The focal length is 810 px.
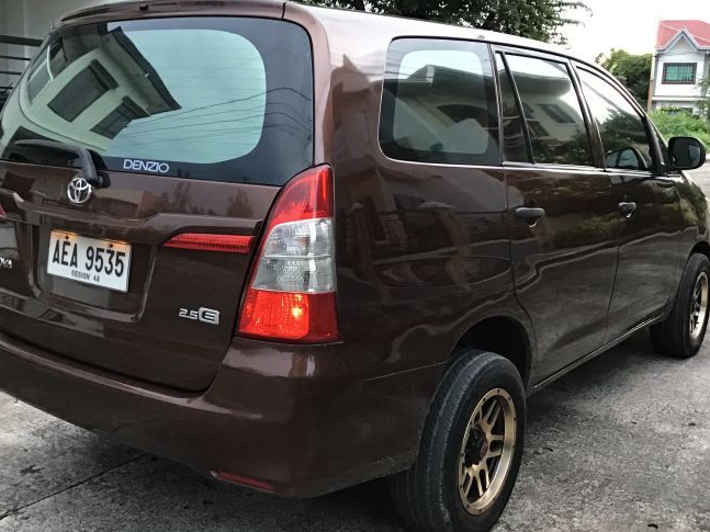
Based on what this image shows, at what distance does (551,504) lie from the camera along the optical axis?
3.14 meters

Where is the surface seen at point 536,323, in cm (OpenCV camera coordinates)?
(69, 22, 311)

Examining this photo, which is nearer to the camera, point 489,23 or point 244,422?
point 244,422

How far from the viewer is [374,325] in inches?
90.7

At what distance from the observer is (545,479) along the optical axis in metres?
3.35

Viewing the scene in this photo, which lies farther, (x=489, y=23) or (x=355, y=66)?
(x=489, y=23)

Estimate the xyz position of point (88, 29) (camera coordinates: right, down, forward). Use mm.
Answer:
(-935, -831, 2798)

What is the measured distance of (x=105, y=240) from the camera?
2403 millimetres

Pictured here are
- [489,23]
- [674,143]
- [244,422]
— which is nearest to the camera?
[244,422]

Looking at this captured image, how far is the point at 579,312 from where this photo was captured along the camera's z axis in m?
3.49

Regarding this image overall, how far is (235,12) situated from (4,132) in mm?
1057

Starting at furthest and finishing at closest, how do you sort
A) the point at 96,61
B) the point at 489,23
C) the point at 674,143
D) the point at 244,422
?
the point at 489,23 → the point at 674,143 → the point at 96,61 → the point at 244,422

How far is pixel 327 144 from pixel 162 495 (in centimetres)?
162

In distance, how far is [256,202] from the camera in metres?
2.19

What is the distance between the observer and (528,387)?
3.24 metres

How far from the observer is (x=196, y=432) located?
2255 mm

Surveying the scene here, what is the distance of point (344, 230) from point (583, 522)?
1.56 metres

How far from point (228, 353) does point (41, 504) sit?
1268mm

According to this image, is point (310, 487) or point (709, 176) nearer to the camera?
point (310, 487)

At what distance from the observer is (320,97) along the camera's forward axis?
2248mm

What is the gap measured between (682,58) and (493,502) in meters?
62.3

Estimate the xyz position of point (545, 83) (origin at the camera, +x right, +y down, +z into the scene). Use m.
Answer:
(0.79, -0.75, 3.36)

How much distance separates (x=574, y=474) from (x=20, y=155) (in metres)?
2.50
